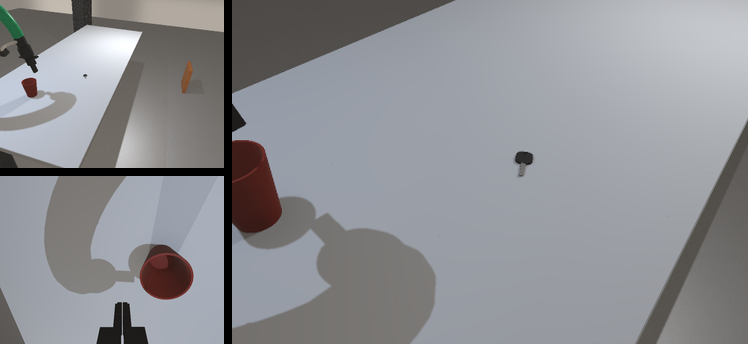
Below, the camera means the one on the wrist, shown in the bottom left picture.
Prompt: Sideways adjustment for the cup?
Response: right by 88 mm

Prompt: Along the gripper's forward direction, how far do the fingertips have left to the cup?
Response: 127 mm

